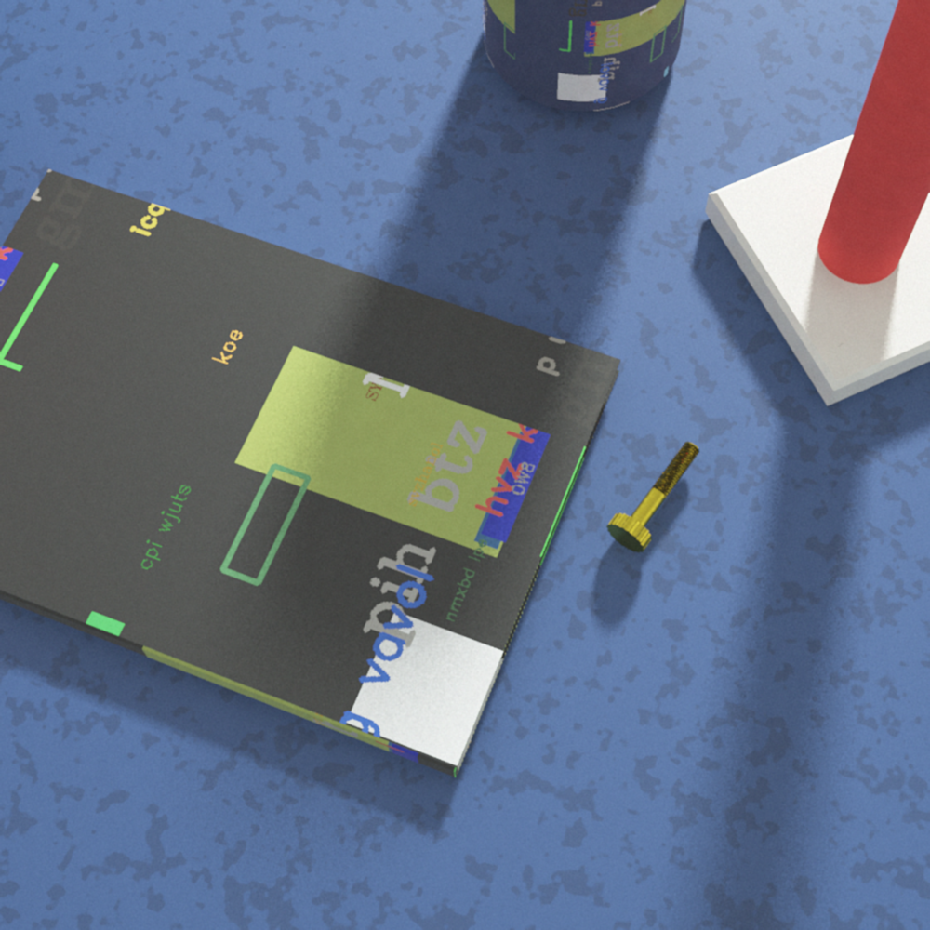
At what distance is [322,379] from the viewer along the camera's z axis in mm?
514

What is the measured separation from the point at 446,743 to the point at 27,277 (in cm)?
22.3

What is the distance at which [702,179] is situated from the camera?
55.5 cm

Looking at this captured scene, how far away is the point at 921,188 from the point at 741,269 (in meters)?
0.081

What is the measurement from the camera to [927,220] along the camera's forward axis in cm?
52.7

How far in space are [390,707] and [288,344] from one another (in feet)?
0.434

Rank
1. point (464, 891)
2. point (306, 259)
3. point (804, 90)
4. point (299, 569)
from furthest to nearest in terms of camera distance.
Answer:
point (804, 90) > point (306, 259) > point (299, 569) > point (464, 891)

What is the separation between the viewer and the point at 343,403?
1.675 feet

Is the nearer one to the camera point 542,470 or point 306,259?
point 542,470

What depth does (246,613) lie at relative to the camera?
481 millimetres

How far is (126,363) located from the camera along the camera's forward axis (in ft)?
1.703

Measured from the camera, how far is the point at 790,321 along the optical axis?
1.688ft

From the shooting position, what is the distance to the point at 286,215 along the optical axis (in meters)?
0.553

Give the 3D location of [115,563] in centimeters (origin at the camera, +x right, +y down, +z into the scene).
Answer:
(-11.2, 3.1, 48.9)

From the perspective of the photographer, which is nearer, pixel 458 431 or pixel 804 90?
pixel 458 431

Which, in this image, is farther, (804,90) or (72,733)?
(804,90)

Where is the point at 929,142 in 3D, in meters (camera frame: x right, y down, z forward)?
(0.136, -0.094, 0.446)

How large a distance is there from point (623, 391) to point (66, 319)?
0.193 meters

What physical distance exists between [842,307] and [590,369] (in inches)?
3.45

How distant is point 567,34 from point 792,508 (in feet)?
0.587

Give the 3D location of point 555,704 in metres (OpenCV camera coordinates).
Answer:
(0.028, 0.075, 0.475)

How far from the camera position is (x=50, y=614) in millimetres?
485

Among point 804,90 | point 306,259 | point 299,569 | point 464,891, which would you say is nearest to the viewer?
point 464,891
